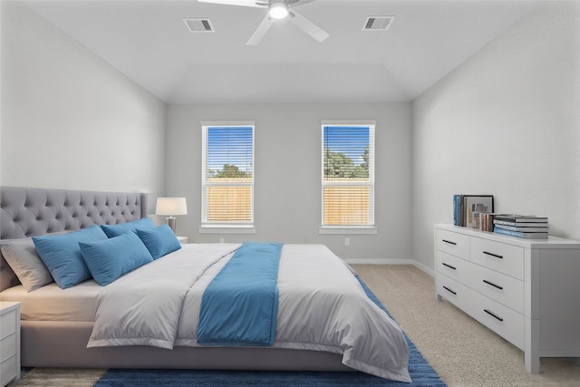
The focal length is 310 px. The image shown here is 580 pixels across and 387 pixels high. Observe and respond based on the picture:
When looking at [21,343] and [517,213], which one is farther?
[517,213]

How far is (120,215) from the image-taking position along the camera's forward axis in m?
3.47

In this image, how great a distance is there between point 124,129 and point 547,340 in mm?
4448

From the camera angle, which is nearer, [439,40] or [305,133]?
[439,40]

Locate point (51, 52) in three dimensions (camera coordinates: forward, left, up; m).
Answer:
(2.66, 2.09, 1.23)

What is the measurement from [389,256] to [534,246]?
3.07m

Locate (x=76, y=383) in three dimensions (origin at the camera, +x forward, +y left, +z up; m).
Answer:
(1.80, 1.26, -1.12)

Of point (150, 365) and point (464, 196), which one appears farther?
point (464, 196)

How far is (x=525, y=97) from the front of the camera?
8.42ft

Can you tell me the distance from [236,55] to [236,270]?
3.00 m

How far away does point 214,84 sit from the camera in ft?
15.1

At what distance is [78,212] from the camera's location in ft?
9.10

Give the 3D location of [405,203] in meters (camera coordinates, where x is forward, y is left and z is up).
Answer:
(4.91, -1.86, -0.16)

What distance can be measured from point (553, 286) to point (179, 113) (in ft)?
16.4

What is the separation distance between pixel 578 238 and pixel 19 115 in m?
4.15

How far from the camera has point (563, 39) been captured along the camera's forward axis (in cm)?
221

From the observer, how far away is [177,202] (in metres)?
4.23

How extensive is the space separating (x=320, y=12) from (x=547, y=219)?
2784 mm

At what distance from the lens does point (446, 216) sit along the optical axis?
3.84m

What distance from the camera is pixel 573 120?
2125 millimetres

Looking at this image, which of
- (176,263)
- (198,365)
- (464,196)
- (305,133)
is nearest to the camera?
(198,365)

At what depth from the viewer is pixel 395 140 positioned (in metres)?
4.93

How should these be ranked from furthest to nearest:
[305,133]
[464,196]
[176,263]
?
[305,133], [464,196], [176,263]
